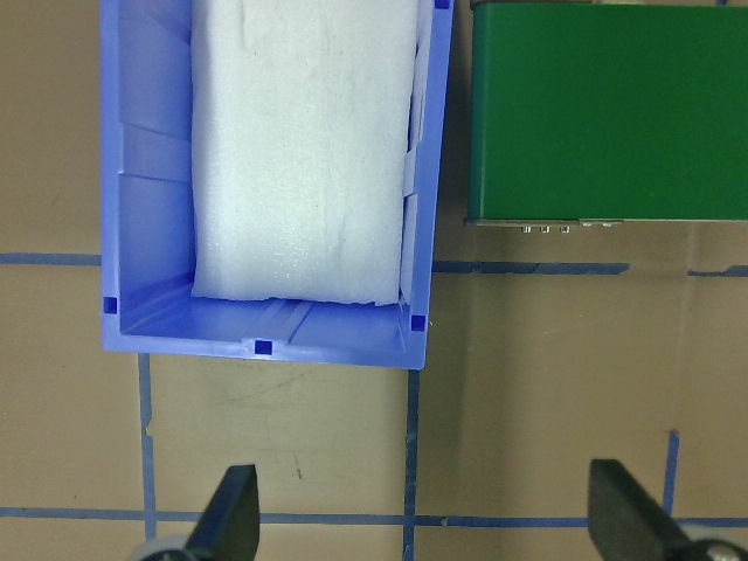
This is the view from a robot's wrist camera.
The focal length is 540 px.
How far must the arm move sideways so the gripper is aligned with the white foam at pixel 302,82?
[a] right: 0.072m
[b] left: 0.072m
Answer: [b] left: 0.072m
If the end effector travels 0.5m straight along where it's pointed, does it stop short of the white foam at pixel 302,82?
[a] Yes
[b] No
Answer: [b] No
In the wrist view, how should the gripper be shifted to sit in line with the blue bin at pixel 152,314?
[a] left: 0.169m; up: 0.011m
[b] right: 0.169m; up: 0.011m
Answer: [a] left: 0.169m; up: 0.011m
Estimate depth: the blue bin at pixel 152,314.
[a] 0.762m
[b] 0.375m
Answer: [b] 0.375m
How far do you have to raise or lower the gripper, in its own frame, to point straight at the white foam at pixel 302,82?
[a] up: 0.181m
[b] down: 0.181m
Answer: [a] up: 0.181m
